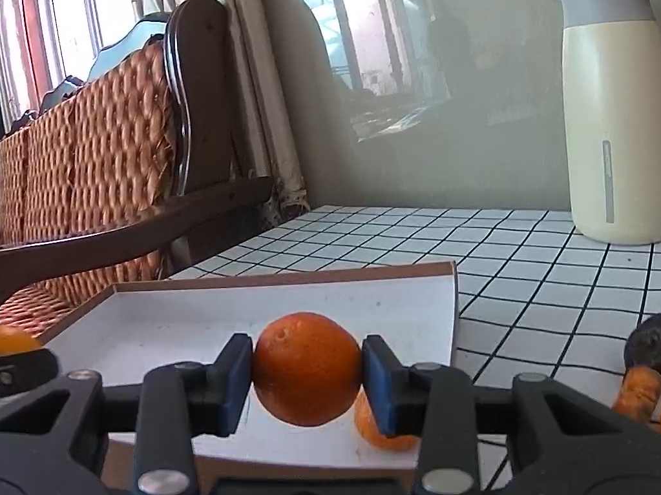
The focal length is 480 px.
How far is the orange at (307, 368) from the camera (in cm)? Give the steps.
Actual span ~ 3.1 cm
Edge pixels: (307, 312), (307, 426)
Span in pixels = 426 - 312 = 114 px
Depth = focal length * actual span / span in pixels = 480 * 3.1 / 114 = 13.1 cm
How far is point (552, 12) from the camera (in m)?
0.495
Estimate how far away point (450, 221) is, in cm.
59.7
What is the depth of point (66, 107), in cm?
112.4
